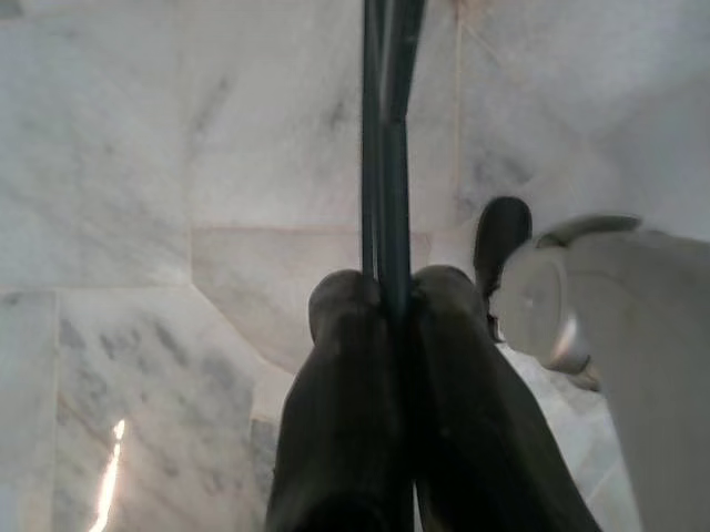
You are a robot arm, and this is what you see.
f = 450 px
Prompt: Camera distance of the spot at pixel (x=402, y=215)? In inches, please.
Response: 3.4

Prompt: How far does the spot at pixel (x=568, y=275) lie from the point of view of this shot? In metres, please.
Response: 0.246

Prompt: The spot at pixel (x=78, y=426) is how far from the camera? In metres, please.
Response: 0.719

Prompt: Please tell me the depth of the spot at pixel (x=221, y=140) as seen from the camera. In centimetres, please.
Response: 63.0

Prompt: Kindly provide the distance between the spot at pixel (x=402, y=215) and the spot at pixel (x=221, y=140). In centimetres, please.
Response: 60.3

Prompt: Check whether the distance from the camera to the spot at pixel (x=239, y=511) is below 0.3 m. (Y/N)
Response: N.

